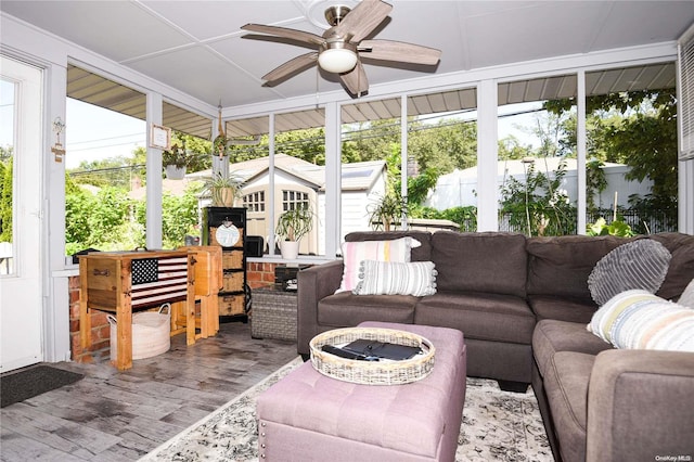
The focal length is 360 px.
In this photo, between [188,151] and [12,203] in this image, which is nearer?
[12,203]

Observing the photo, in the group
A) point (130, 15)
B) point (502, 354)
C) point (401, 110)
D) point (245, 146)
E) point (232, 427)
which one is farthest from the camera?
point (245, 146)

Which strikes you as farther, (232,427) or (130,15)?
(130,15)

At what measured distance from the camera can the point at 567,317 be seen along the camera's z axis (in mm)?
2119

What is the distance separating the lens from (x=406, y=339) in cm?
165

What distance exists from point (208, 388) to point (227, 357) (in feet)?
1.89

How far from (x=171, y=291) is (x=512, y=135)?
350 centimetres

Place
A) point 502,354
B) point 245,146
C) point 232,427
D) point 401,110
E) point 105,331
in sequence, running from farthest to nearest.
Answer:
point 245,146, point 401,110, point 105,331, point 502,354, point 232,427

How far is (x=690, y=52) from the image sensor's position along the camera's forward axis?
9.09 ft

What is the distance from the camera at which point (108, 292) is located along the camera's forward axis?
105 inches

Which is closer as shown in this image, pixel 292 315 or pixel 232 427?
pixel 232 427

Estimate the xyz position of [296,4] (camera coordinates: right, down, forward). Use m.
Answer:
(-0.35, -1.58, 2.48)

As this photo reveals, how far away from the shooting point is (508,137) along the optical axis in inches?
139

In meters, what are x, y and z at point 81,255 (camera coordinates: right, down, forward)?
(-2.12, 0.20, 2.85)

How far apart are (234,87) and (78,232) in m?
2.13

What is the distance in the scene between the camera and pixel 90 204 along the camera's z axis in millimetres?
3240

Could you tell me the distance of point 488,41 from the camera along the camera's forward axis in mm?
3004

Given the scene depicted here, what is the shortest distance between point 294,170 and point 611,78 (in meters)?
3.47

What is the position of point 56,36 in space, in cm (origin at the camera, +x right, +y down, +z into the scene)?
(-233, -156, 286)

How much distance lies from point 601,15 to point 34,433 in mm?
4364

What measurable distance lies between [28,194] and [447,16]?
3.47m

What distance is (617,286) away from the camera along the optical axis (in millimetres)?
2051

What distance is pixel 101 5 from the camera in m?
2.48
